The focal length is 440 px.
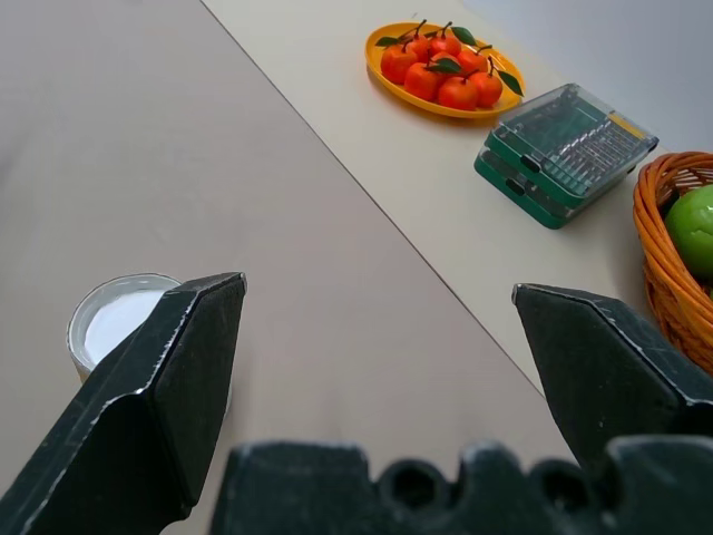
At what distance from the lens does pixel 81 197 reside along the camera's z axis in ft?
1.049

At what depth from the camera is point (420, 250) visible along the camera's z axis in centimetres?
35.7

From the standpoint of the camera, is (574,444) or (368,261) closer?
(574,444)

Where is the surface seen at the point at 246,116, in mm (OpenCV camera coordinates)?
(-100, -143, 418)

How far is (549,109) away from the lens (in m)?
0.435

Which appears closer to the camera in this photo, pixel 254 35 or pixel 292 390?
pixel 292 390

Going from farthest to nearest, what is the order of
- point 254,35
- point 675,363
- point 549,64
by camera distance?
point 549,64
point 254,35
point 675,363

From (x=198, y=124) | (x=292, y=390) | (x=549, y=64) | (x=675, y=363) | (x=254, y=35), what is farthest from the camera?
(x=549, y=64)

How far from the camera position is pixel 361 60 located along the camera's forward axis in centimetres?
52.0

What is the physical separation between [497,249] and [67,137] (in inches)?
14.44

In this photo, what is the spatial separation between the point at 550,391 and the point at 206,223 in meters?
0.290

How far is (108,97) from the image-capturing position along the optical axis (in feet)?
1.295

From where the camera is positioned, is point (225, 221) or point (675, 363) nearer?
point (675, 363)

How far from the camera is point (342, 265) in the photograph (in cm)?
33.1

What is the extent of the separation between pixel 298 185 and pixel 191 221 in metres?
0.095

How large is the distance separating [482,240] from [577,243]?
0.095 metres

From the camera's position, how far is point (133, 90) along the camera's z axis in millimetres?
408

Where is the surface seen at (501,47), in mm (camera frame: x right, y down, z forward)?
(213, -310, 618)

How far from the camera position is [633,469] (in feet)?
0.165

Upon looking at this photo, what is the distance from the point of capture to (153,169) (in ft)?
1.152

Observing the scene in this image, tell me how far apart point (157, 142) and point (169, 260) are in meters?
0.129

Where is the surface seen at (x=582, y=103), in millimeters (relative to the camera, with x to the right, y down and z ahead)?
(238, -169, 451)

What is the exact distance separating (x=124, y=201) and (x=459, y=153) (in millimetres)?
311
